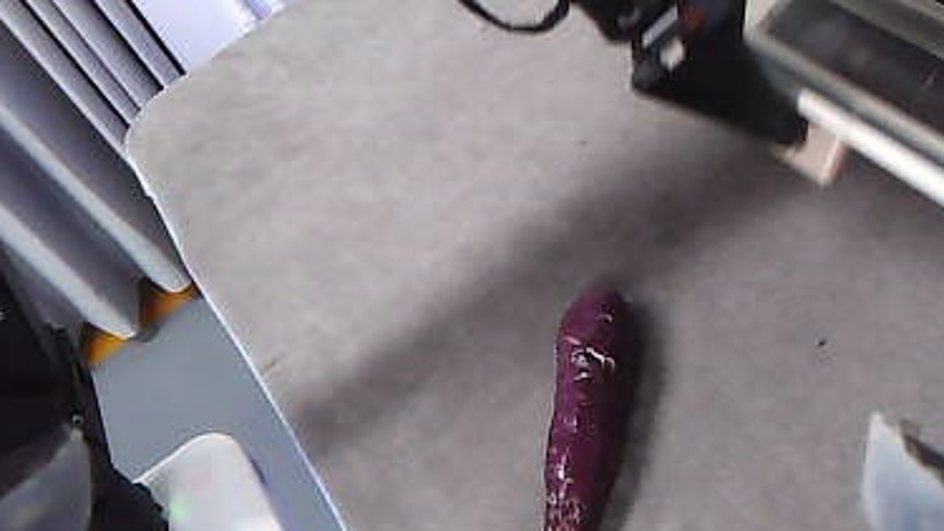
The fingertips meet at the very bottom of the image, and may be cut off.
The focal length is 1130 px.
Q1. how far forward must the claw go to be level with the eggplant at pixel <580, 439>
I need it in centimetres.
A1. Projected onto the approach axis, the distance from the fingertips to the eggplant at pixel <580, 439> comes to 38.0cm.

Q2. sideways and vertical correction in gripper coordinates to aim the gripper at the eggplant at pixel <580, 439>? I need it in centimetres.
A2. The sideways and vertical offset from the gripper's axis to the eggplant at pixel <580, 439> is 4.3cm right and 22.2cm down.

